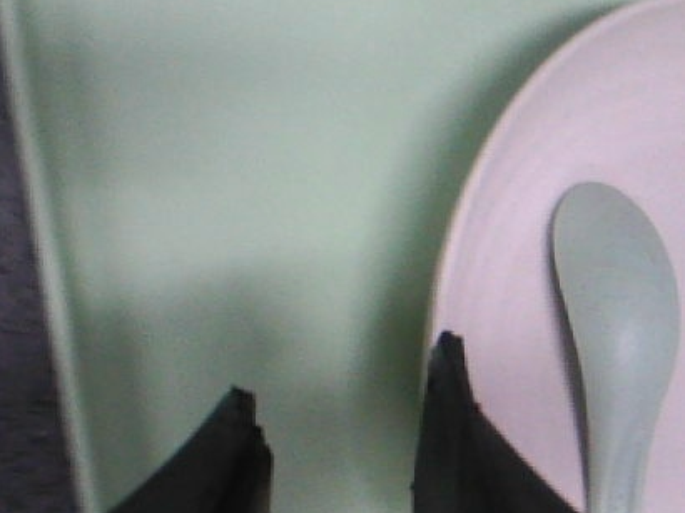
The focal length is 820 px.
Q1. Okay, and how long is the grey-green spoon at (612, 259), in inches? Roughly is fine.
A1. 3 inches

